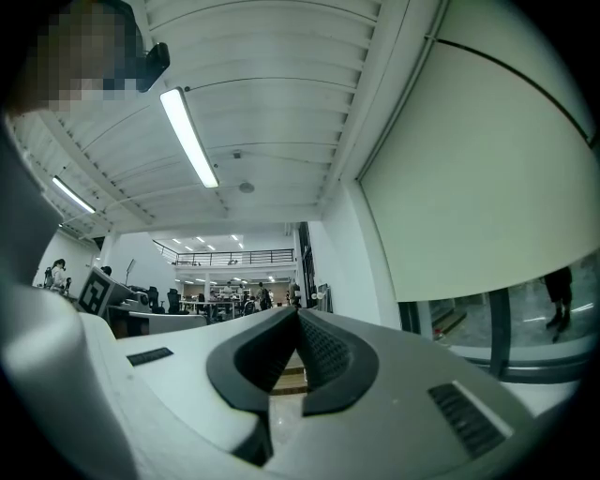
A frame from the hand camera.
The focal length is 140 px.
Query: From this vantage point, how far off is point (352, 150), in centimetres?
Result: 131.8 cm.
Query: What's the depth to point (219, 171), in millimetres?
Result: 1593 mm.
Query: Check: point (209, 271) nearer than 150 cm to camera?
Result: No.
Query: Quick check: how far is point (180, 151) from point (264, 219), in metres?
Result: 1.592 m.
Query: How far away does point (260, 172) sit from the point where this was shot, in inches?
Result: 67.7 in.
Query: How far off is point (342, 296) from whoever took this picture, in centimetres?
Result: 186.9 cm.
